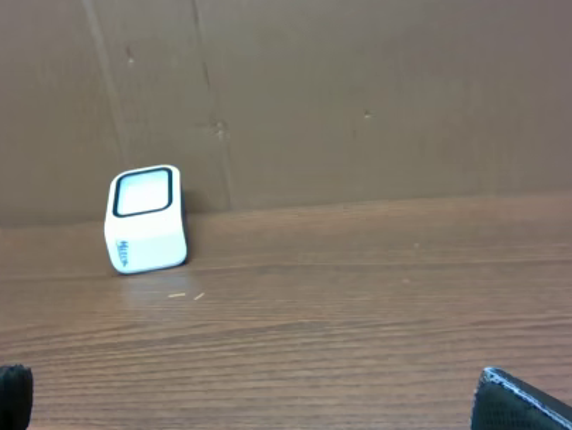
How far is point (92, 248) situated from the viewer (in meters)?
0.604

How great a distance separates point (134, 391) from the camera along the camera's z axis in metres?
0.354

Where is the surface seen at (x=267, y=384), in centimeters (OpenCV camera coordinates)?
(-1.4, 12.9, 34.8)

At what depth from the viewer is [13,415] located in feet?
0.277

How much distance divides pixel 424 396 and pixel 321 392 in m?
0.071

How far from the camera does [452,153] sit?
597 mm

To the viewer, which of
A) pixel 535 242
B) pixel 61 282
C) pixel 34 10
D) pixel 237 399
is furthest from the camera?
pixel 34 10

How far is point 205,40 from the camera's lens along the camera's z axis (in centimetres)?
56.7

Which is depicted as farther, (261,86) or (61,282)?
(261,86)

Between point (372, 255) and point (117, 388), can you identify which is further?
point (372, 255)

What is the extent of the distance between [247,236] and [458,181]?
0.281 meters

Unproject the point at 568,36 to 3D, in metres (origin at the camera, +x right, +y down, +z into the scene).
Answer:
(0.308, -0.195, 0.528)

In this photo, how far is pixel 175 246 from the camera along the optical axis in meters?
0.518

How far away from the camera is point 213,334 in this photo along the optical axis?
1.346ft

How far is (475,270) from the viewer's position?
1.503 ft

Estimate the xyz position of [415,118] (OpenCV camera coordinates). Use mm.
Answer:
(159, -119, 583)

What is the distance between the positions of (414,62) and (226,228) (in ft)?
1.010

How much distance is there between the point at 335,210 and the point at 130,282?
0.281 m

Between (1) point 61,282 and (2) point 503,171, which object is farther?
(2) point 503,171

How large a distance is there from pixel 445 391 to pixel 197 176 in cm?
43.8

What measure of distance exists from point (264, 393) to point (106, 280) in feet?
0.885

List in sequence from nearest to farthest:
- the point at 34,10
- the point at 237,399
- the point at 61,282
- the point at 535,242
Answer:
the point at 237,399 < the point at 535,242 < the point at 61,282 < the point at 34,10

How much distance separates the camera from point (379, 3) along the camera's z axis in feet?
1.744
